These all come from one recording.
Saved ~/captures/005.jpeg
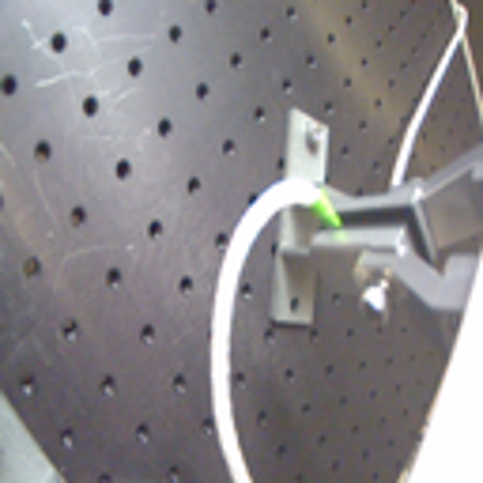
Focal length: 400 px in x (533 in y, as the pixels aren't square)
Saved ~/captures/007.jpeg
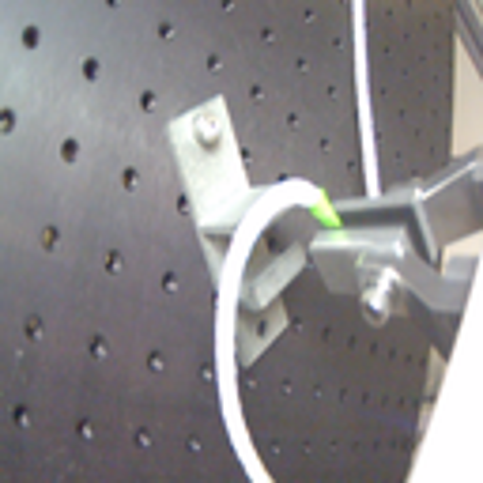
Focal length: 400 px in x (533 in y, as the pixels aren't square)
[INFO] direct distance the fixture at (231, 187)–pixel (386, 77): 146 mm
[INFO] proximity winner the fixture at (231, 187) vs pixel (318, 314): The fixture at (231, 187)
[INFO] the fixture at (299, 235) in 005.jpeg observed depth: 215 mm
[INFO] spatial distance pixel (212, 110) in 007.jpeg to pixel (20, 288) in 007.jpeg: 93 mm
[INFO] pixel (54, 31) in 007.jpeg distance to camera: 125 mm
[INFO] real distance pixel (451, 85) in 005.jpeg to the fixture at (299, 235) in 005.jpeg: 246 mm
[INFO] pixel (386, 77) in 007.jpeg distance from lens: 250 mm
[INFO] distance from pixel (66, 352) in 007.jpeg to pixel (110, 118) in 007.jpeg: 67 mm
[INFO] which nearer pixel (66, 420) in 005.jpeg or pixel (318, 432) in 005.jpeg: Pixel (66, 420) in 005.jpeg
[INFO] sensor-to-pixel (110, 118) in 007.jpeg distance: 140 mm
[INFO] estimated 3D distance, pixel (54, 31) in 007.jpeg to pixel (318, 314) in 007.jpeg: 162 mm
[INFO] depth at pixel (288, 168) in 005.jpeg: 211 mm
